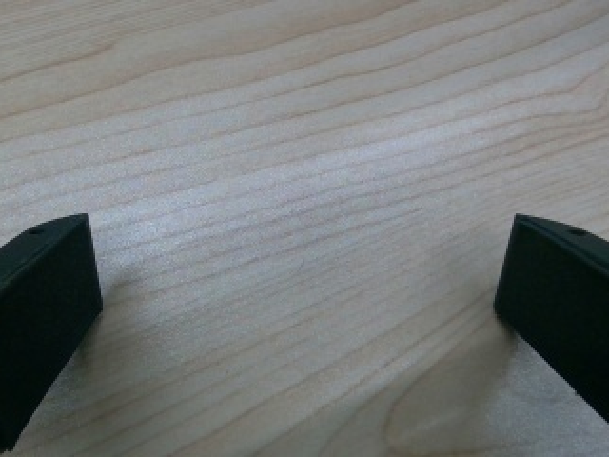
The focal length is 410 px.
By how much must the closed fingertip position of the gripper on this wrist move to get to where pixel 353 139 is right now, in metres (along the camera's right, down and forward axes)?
(0.015, -0.027, 0.008)

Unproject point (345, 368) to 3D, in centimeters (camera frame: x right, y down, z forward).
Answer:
(0.9, 3.1, 9.2)

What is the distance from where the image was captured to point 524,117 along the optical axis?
13.0 centimetres

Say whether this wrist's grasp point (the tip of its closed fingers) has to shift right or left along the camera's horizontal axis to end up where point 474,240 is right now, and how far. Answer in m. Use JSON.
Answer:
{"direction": "right", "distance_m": 0.044}

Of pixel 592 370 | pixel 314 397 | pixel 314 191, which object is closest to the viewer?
pixel 592 370

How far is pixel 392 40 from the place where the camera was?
14.0 cm

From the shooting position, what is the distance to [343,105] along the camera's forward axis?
4.94 inches

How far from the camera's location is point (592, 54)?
144 millimetres

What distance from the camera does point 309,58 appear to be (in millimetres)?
133

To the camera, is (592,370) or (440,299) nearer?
(592,370)

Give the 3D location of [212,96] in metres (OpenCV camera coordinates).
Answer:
(-0.028, -0.040, 0.122)

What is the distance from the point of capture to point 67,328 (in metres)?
0.072

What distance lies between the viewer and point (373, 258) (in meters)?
0.104

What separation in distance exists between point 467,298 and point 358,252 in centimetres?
2.7

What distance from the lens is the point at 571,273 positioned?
70mm

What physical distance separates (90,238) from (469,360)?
3.38 inches

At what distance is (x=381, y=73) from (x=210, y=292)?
87 millimetres

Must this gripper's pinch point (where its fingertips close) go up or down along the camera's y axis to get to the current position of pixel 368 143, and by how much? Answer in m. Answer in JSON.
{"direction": "up", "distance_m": 0.026}

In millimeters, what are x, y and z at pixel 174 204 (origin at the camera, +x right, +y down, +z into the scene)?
(-34, -6, 105)

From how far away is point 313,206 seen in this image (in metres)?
0.109

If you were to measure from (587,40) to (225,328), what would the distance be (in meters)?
0.151

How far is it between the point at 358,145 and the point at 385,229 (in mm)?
27

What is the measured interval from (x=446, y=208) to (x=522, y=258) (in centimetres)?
3.3

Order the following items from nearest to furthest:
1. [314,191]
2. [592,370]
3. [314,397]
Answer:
[592,370] → [314,397] → [314,191]

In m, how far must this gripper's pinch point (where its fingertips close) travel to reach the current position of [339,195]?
0.015

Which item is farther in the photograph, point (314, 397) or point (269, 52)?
point (269, 52)

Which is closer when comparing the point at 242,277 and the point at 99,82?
the point at 242,277
